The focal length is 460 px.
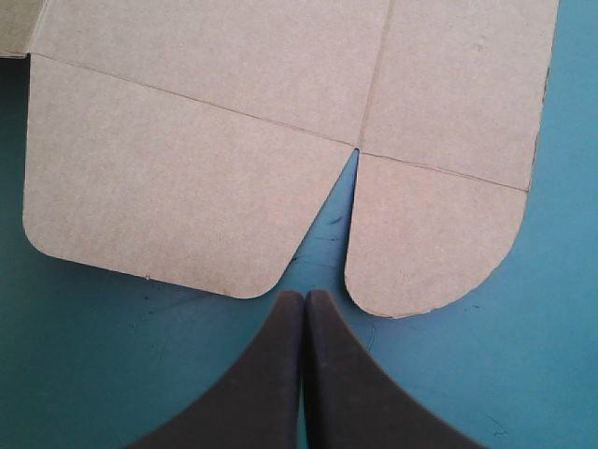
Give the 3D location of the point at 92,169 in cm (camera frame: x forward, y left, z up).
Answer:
(24.3, 10.7, 1.7)

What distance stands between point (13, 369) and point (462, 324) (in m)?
0.238

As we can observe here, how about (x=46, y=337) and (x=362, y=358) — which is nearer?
(x=362, y=358)

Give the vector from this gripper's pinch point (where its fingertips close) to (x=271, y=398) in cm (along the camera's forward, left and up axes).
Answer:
(-5.1, 0.5, 0.2)

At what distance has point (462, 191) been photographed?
264mm

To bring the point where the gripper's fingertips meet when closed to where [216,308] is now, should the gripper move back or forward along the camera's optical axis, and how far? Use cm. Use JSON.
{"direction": "forward", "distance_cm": 12.7}

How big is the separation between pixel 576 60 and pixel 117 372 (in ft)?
1.047

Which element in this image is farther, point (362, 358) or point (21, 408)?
point (21, 408)

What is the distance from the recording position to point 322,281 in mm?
254

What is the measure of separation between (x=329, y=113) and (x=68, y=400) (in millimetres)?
206

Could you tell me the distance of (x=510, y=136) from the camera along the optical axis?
10.71 inches

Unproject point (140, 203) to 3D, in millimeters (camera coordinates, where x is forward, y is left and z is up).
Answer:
(243, 83, 0)

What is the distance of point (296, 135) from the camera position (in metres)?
0.261

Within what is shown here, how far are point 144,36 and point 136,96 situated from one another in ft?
0.121

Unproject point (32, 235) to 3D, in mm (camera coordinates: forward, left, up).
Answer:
(233, 133, -16)

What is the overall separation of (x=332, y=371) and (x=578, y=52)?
0.289 metres

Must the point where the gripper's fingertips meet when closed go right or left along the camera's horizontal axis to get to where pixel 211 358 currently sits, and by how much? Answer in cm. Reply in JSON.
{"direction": "left", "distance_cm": 4.7}

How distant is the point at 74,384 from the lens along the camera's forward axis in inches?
9.44

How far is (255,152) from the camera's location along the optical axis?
0.841 ft

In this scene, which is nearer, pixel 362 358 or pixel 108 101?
pixel 362 358

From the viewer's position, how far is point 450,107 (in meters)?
0.274

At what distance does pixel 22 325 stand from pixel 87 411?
5.6 cm

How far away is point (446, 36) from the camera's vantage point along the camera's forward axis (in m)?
0.282

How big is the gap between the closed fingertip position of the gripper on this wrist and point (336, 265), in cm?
13.5

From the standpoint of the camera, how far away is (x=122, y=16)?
0.865 feet
